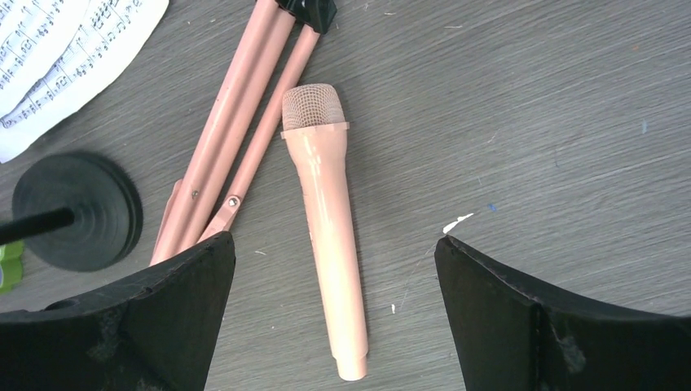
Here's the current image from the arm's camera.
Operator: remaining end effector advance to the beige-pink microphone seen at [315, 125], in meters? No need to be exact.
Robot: To be level with the beige-pink microphone seen at [315, 125], the gripper must still advance 0.11m.
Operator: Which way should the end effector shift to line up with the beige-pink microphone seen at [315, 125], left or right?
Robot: Relative to the end effector, the beige-pink microphone seen at [315, 125] falls on the left.
